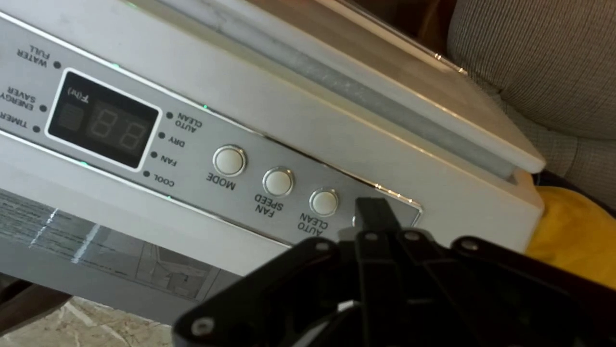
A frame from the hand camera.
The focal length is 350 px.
Input: I'm curious how wide the neighboring white button at (278, 181) is.
Output: 15 mm
Input: what depth is the dark display at (103, 120) at
A) 300 mm B) 566 mm C) 159 mm
Output: C)
